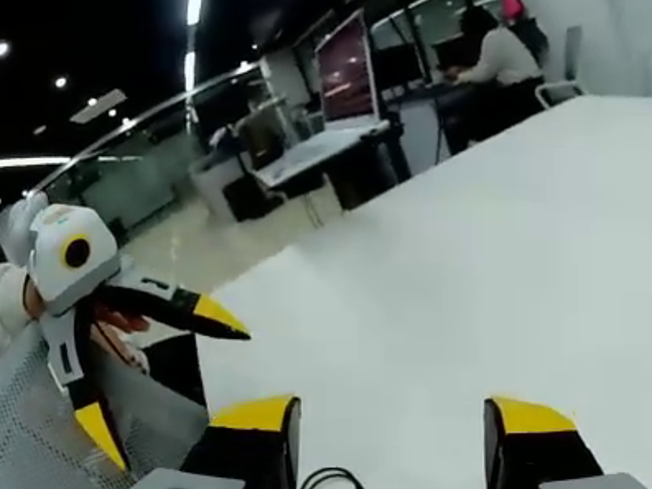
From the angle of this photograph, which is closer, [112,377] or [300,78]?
[112,377]

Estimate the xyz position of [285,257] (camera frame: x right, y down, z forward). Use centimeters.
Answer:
(-6.5, 2.1, 55.9)

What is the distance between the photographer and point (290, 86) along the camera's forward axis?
4771 millimetres

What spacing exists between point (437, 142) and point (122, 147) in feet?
15.542

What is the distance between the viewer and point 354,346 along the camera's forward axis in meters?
0.312

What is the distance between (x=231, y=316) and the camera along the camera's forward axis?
257 millimetres

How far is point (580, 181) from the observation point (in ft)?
1.265

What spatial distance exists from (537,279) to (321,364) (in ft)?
0.706

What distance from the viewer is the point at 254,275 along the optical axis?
0.542 m

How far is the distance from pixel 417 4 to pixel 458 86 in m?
2.405

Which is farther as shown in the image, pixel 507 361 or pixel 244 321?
pixel 244 321

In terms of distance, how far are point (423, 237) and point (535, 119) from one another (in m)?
0.582

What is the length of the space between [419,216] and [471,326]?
25.4 centimetres

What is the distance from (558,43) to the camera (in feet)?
5.346

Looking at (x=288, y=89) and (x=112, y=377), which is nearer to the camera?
(x=112, y=377)

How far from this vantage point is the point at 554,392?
17.8 centimetres

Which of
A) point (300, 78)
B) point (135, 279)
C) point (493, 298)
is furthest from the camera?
point (300, 78)

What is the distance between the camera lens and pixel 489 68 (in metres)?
1.727

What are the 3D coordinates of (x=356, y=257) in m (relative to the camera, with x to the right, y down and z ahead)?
(0.040, 0.018, 0.461)

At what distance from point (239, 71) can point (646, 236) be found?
5.365m

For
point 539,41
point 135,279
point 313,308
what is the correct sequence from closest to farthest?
point 135,279
point 313,308
point 539,41

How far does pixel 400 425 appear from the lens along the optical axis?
0.710 feet

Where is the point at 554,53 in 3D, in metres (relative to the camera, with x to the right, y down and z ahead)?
(1.484, -1.308, 1.710)
